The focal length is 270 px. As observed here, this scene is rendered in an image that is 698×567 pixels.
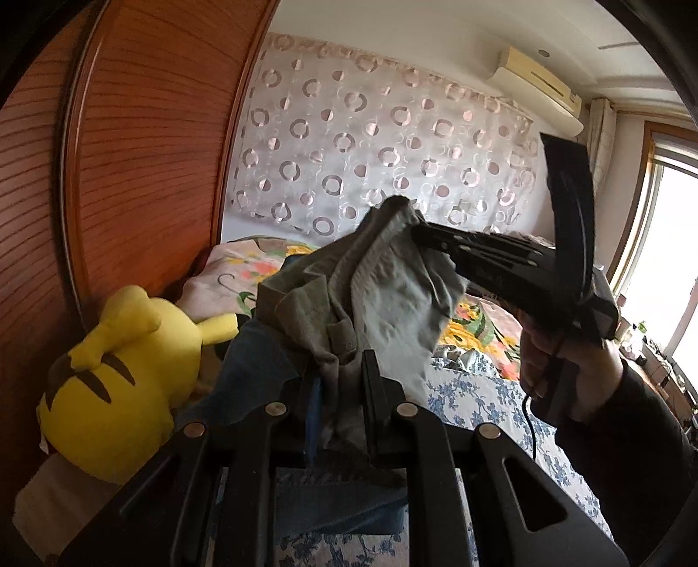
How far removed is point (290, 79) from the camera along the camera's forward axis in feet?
4.449

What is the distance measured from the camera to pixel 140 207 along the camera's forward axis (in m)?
0.494

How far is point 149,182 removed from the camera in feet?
1.614

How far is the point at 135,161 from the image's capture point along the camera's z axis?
1.350 ft

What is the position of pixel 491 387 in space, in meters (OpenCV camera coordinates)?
(0.241, 0.152, 0.368)

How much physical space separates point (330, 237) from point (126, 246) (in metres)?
1.523

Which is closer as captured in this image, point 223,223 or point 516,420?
point 516,420

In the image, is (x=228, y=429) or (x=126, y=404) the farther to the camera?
(x=126, y=404)

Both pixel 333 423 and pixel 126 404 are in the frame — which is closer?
pixel 333 423

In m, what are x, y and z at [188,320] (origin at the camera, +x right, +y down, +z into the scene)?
(-0.284, 0.051, 0.439)

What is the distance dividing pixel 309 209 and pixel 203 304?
135.2cm

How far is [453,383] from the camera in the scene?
1.187 feet

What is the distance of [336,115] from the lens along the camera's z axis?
58.87 inches

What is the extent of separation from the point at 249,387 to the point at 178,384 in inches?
13.23

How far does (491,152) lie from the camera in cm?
151.3

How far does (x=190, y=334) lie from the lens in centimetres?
42.6

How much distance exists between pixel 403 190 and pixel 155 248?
157.1 centimetres

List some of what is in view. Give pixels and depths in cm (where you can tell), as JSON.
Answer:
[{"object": "yellow plush toy", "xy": [118, 371], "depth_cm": 26.8}, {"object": "slatted wooden wardrobe", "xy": [144, 153], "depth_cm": 42.9}, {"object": "blue-and-white floral sheet", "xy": [480, 401], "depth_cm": 33.7}, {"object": "grey pants", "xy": [384, 288]}, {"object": "air conditioner", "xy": [541, 87]}]
